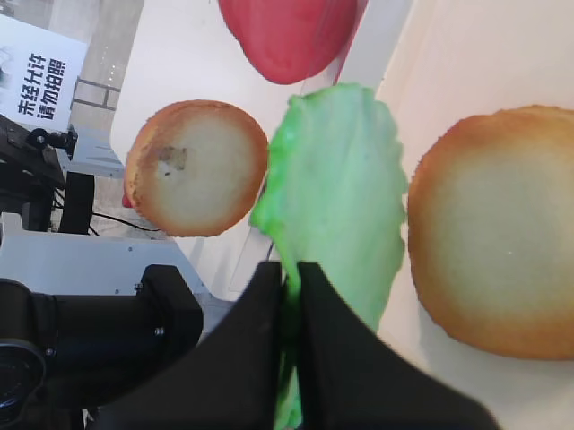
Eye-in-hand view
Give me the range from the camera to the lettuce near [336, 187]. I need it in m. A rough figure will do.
0.14
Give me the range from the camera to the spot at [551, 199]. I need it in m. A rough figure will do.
0.15
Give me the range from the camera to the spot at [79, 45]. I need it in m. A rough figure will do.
2.19
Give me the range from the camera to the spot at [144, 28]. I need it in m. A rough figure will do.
0.57
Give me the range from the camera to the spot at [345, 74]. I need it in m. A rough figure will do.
0.24
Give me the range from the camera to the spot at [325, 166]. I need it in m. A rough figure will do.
0.14
